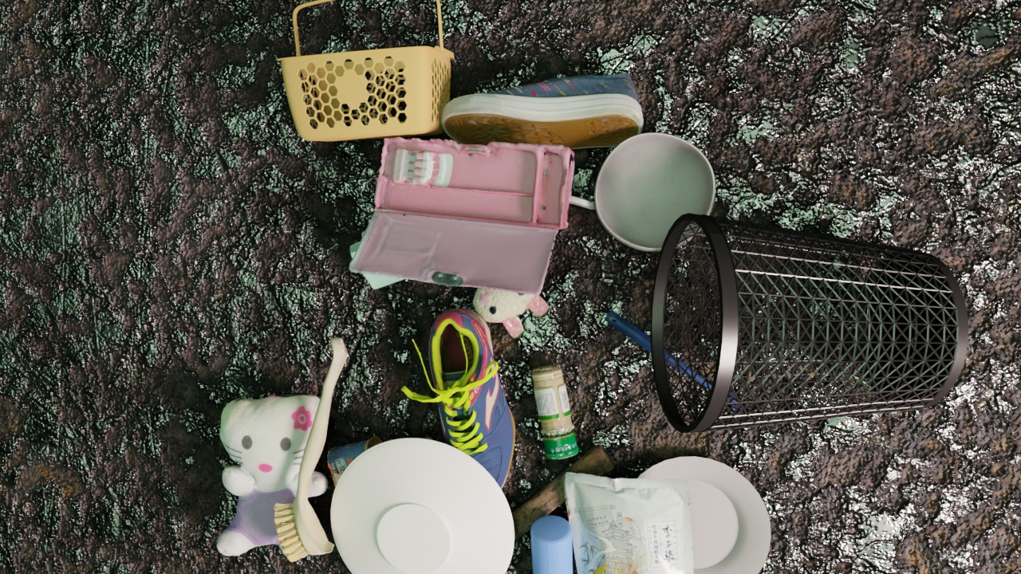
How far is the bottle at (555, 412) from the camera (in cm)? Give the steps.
Edges: (545, 365), (563, 459)
Real span across the line of sight ≈ 11.4 cm
Span in the image = √((563 - 545)² + (459 - 365)²) = 96 px
Focal length ≈ 730 px
Distance = focal length × real span / span in the image = 730 × 11.4 / 96 = 86.7 cm
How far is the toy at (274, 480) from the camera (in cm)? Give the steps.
Edges: (272, 396), (272, 544)
Real span across the line of sight ≈ 18.8 cm
Span in the image = 544 - 396 = 148 px
Distance = focal length × real span / span in the image = 730 × 18.8 / 148 = 92.7 cm
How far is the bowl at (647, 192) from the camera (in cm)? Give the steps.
Edges: (594, 192), (716, 192)
Real span across the line of sight ≈ 13.9 cm
Span in the image = 716 - 594 = 122 px
Distance = focal length × real span / span in the image = 730 × 13.9 / 122 = 83.2 cm
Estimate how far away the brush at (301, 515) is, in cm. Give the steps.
Edges: (332, 338), (316, 555)
Real span across the line of sight ≈ 25.8 cm
Span in the image = √((332 - 316)² + (555 - 338)²) = 218 px
Distance = focal length × real span / span in the image = 730 × 25.8 / 218 = 86.4 cm
